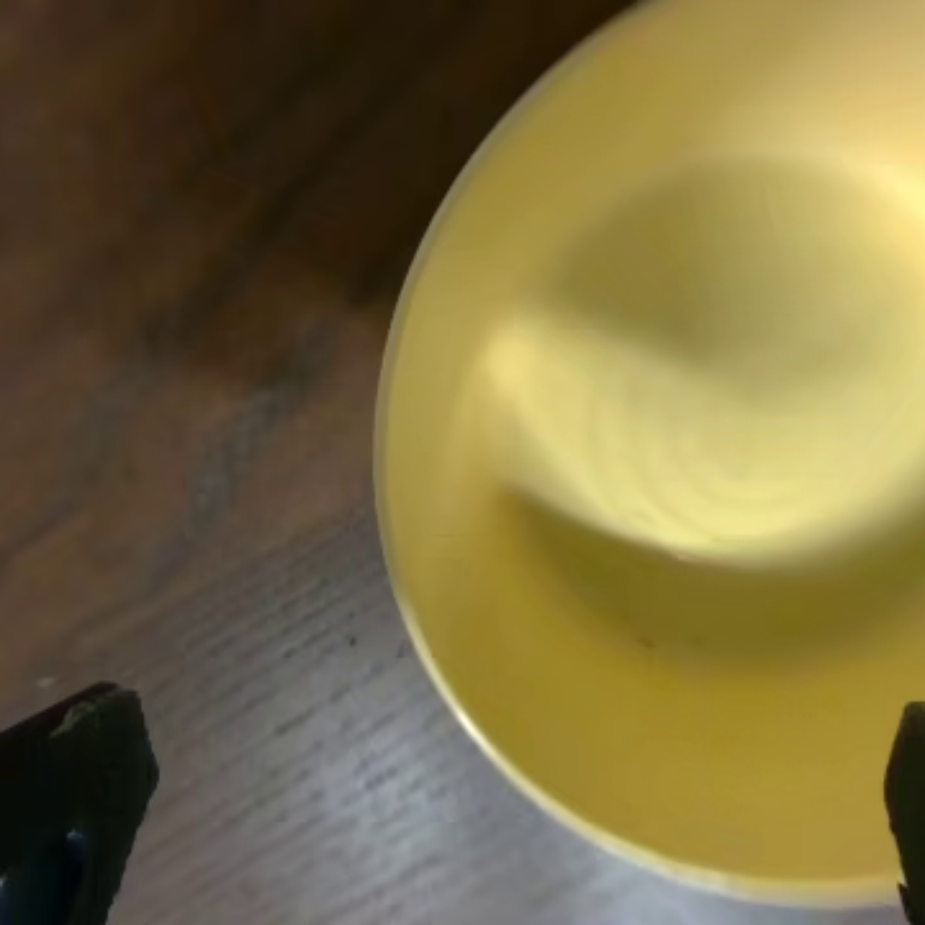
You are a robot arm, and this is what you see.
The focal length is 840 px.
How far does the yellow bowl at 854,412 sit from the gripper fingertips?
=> About 0.089 meters.
